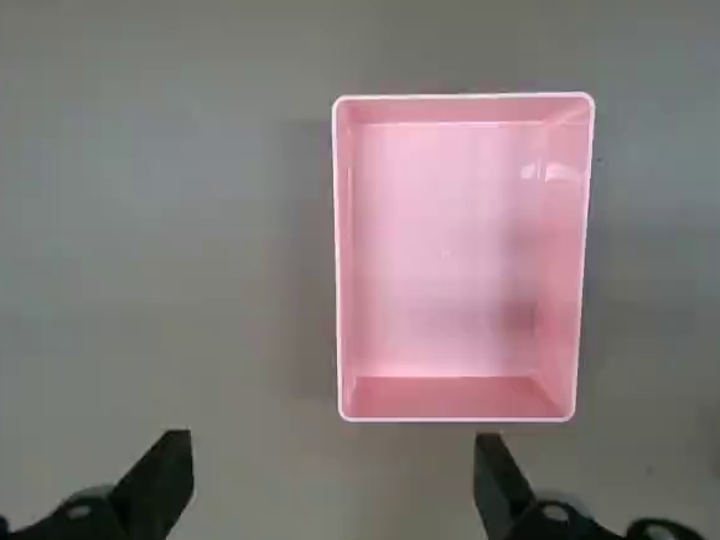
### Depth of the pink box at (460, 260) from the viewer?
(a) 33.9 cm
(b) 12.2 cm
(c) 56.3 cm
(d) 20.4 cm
c

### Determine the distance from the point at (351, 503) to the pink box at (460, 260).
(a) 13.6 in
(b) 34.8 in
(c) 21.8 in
a

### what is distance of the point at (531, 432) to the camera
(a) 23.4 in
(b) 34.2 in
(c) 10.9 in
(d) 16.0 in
a

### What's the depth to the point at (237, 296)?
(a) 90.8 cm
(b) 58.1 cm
b

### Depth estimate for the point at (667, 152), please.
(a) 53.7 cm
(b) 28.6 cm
a

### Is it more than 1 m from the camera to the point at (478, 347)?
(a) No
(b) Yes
a

